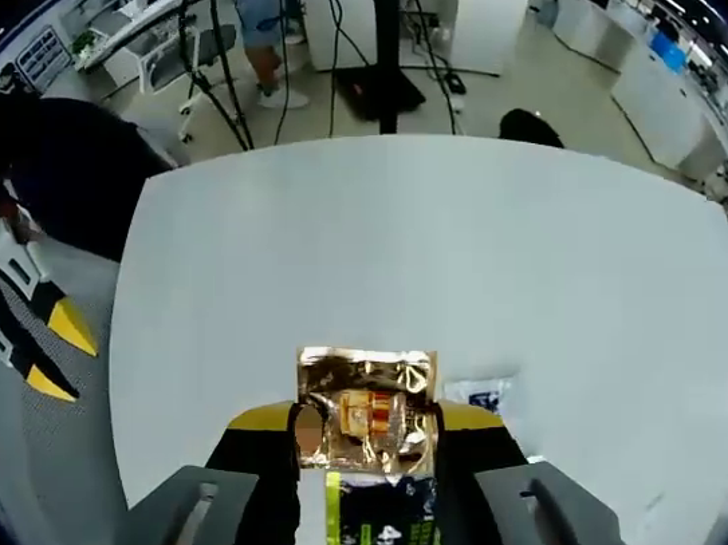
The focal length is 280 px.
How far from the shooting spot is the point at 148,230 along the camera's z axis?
0.743ft

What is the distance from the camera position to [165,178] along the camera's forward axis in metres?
0.249

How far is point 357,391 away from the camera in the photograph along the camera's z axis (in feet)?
0.387

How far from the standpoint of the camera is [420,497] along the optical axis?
0.144 metres

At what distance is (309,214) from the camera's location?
219mm

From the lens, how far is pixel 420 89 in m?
1.274

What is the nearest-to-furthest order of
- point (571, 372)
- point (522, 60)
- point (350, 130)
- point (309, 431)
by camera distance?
point (309, 431)
point (571, 372)
point (350, 130)
point (522, 60)

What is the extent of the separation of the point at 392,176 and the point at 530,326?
16.3cm

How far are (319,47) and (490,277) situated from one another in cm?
164.4

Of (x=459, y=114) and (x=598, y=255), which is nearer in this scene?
(x=598, y=255)

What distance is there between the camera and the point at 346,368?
12.2cm

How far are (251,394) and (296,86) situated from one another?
1.644m

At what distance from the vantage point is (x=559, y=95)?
1338 millimetres

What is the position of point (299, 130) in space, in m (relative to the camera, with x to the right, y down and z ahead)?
(-0.303, -0.672, 1.196)

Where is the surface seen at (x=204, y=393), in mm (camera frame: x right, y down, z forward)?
(-122, 91, 177)

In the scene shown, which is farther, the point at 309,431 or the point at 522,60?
the point at 522,60

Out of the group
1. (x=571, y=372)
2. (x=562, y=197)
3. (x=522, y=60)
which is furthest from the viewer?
(x=522, y=60)

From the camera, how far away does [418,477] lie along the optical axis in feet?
0.494

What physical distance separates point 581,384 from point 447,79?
5.410 feet

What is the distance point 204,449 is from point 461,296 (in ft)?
0.752

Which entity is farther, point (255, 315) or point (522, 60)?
point (522, 60)

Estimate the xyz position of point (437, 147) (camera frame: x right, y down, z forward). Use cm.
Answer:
(6.8, -11.5, 23.7)

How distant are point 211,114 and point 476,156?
1666 millimetres
